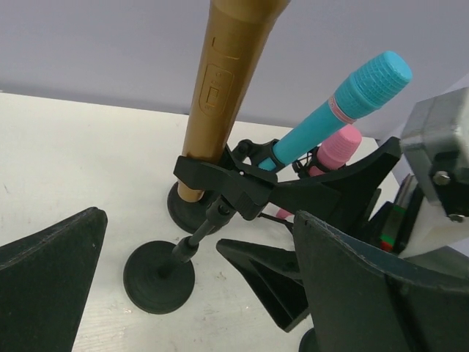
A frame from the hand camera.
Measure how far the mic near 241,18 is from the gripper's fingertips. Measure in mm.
99 millimeters.
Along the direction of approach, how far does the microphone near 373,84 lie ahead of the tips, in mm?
172 millimeters.
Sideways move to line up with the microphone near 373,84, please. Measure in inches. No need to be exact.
6 inches right.
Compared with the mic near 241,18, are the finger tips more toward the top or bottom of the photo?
Bottom.
